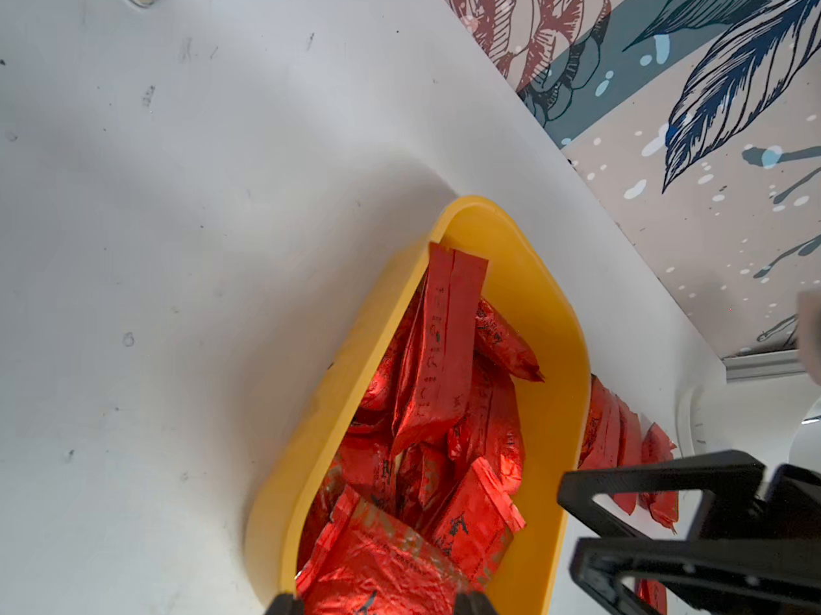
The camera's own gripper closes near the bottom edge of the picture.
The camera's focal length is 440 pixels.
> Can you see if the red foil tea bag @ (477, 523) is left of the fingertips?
Nope.
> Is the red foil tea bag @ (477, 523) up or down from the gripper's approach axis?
down
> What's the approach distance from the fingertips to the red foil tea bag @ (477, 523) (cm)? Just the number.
12.3
